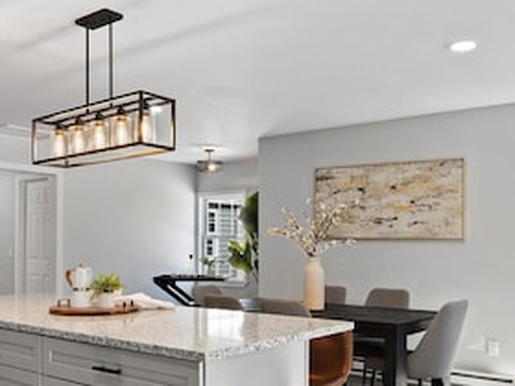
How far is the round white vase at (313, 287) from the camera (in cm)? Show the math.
Opposite edges: (314, 256), (314, 311)
True size ≈ 39.5 cm
Apparent size = 311 - 256 = 55 px
Focal length ≈ 650 px
Depth = focal length · true size / apparent size = 650 · 39.5 / 55 = 466.8 cm
